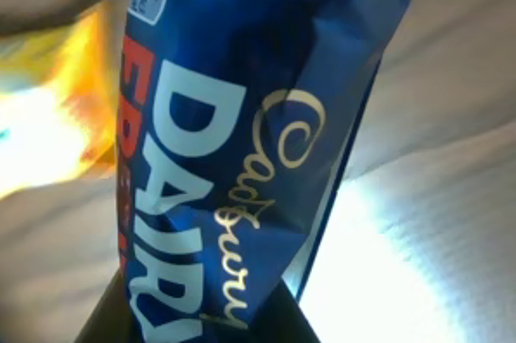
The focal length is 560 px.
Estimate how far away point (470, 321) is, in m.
0.213
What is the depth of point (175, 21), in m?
0.060
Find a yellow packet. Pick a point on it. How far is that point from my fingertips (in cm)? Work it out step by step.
Where the fingertips would meet: at (184, 306), depth ≈ 9.5 cm
Yellow packet: at (19, 92), depth ≈ 17.9 cm
Forward = object depth − fingertip depth = 17.9 − 9.5 = 8.4 cm
Right of the fingertips ≈ -5.3 cm
Down from the fingertips ≈ -3.7 cm
Total distance = √(forward² + right² + down²) = √(8.4² + (-5.3)² + (-3.7)²) = 10.6 cm
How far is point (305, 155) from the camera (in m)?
0.061
